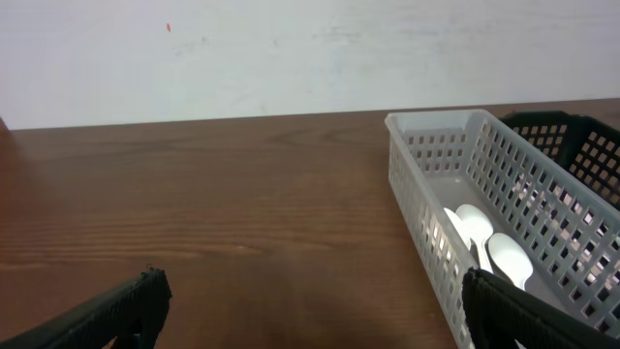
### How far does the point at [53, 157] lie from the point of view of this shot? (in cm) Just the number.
50

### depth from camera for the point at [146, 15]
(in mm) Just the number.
500

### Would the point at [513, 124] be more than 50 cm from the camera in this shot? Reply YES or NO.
NO

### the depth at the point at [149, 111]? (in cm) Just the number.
59

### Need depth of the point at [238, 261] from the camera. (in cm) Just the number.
32

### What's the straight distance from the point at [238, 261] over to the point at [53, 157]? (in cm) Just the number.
41

